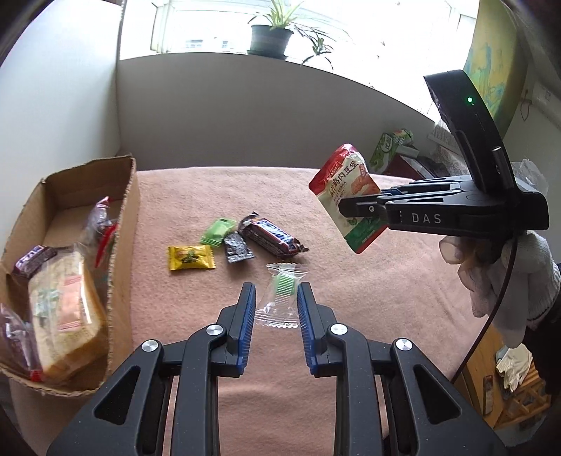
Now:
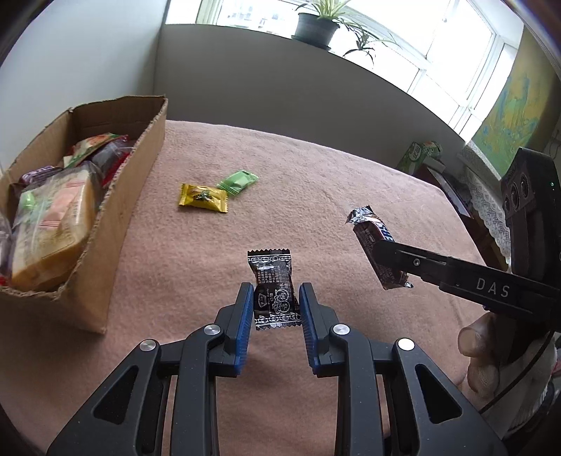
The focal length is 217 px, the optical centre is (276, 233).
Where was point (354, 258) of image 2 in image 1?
[338, 285]
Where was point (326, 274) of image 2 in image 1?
hidden
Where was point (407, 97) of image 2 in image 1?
[371, 91]
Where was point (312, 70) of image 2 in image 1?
[272, 82]
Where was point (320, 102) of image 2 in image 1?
[285, 113]
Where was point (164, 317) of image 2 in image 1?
hidden
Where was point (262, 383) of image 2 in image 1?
[276, 412]
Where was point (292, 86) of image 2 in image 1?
[255, 102]
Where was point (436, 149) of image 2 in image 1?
[406, 136]
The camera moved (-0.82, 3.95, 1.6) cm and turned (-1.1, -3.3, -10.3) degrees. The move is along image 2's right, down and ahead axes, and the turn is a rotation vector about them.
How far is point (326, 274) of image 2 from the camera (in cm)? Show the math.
In image 1: hidden, so can't triangulate
Depth ≈ 18.4 cm
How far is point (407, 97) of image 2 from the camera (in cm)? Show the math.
In image 1: (371, 91)
Lens distortion: too large to triangulate
Depth ≈ 62.6 cm
